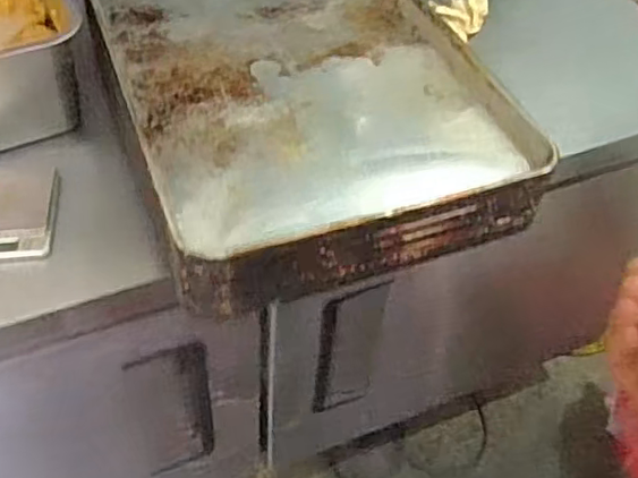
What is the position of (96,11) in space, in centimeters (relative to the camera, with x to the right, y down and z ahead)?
(-27.8, -28.5, 84.5)

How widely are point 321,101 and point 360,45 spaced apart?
0.388 ft

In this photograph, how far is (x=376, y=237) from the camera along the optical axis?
674mm

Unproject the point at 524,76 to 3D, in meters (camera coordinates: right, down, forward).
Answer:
(0.348, -0.281, 1.202)

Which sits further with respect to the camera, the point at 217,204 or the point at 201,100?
the point at 201,100

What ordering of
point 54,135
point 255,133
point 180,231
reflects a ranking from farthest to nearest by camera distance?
point 54,135 → point 255,133 → point 180,231

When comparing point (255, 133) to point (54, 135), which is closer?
point (255, 133)

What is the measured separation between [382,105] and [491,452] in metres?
0.96

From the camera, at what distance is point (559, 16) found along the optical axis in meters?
1.17

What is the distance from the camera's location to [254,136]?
2.459ft

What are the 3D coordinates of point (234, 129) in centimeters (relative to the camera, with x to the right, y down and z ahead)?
(-9.4, -12.1, 75.4)

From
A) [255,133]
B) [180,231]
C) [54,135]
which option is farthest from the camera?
[54,135]

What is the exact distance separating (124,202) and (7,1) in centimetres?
32.3

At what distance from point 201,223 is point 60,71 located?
0.966ft

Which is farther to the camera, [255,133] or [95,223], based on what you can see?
[95,223]

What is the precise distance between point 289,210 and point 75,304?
355 mm

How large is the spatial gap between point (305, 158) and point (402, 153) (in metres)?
0.10

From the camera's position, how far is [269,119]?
2.502 ft

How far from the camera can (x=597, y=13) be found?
1133 millimetres

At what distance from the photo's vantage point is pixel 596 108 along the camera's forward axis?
1.11 m

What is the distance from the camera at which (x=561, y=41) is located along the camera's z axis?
1.17m

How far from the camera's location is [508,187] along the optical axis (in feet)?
2.34

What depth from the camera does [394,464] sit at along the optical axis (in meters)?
1.46
